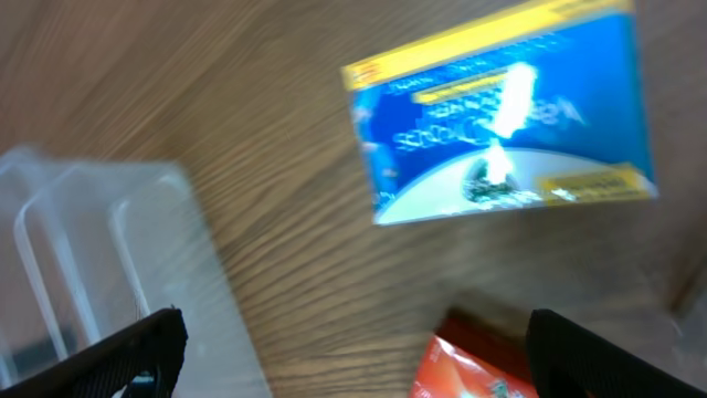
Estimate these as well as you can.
Measured left/right from the fingertips, the box at (x=499, y=115) sits 6.2 cm right.
In camera coordinates, the box at (x=499, y=115) has a depth of 14.9 cm.
For the jaws to point directly at the box at (x=499, y=115), the camera frame direction is up.
